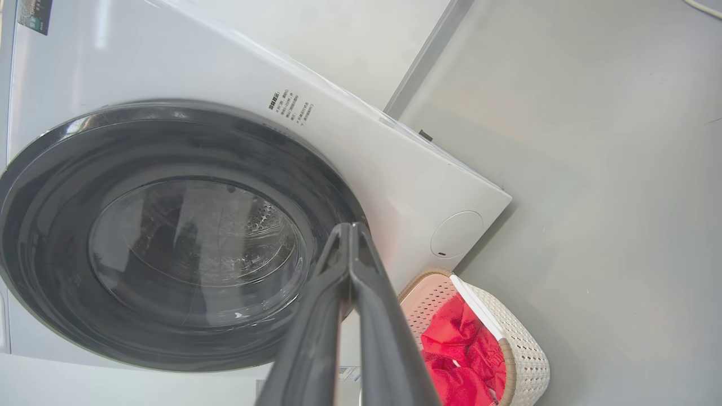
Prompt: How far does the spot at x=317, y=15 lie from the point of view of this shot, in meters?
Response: 0.825 m from the camera.

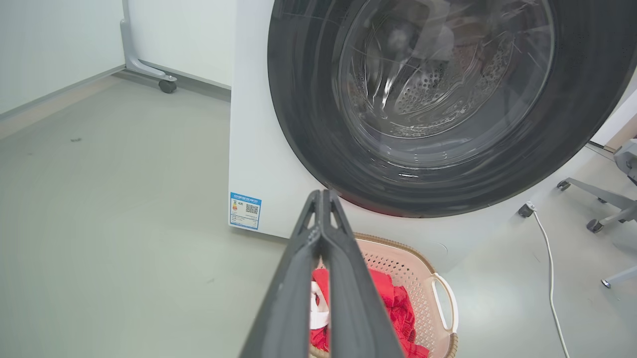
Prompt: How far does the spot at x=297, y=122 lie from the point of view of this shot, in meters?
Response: 0.391 m from the camera.

